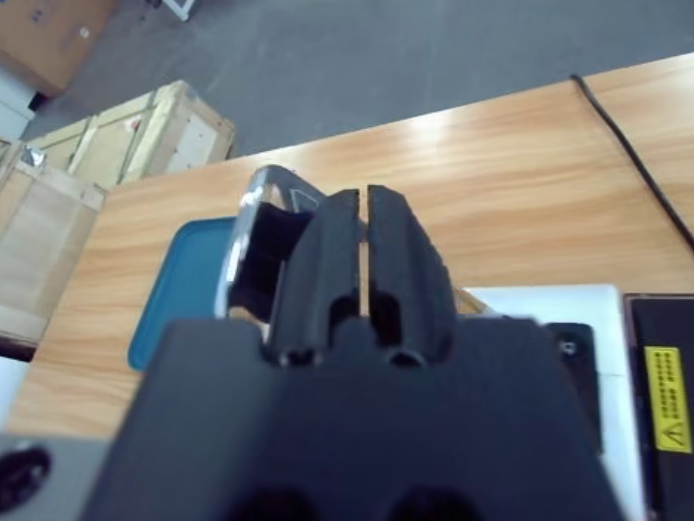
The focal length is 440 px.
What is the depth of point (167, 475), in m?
0.043
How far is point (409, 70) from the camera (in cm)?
182.3
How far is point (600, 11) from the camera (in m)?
1.479
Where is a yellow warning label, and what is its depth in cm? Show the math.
Pixel: (663, 361)
Edge pixels: (662, 348), (675, 452)
Size in the image = √((675 − 662)² + (452 − 348)²) = 105 px
Actual size ≈ 4.5 cm
Depth = focal length × actual size / size in the image = 440 × 4.5 / 105 = 18.9 cm
